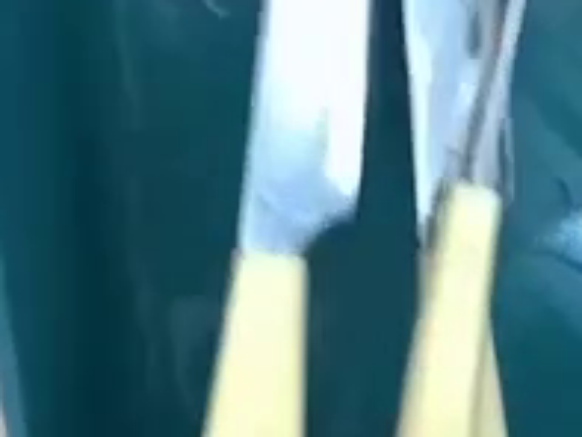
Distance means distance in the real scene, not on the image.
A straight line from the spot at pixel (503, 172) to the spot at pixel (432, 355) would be 66 mm long.
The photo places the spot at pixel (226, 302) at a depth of 191 mm.
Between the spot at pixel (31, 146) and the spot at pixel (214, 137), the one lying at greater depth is the spot at pixel (214, 137).
